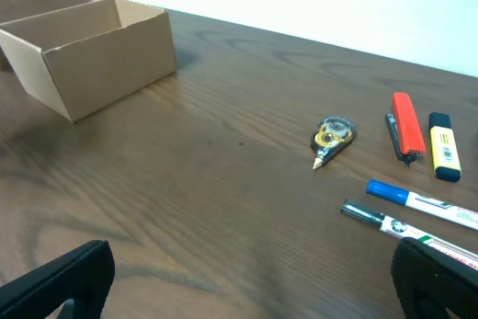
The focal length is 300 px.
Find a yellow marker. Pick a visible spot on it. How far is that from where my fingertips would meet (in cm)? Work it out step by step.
Where the fingertips would meet: at (248, 261), depth ≈ 9.5 cm
Yellow marker: at (447, 164), depth ≈ 32.3 cm
Ahead = object depth - fingertip depth = 32.3 - 9.5 = 22.8 cm
Right of the fingertips ≈ 21.7 cm
Down from the fingertips ≈ -2.2 cm
Straight-line distance = √(ahead² + right² + down²) = √(22.8² + 21.7² + (-2.2)²) = 31.6 cm
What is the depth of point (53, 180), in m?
0.321
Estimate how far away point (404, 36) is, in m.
0.537
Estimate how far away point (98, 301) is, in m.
0.088
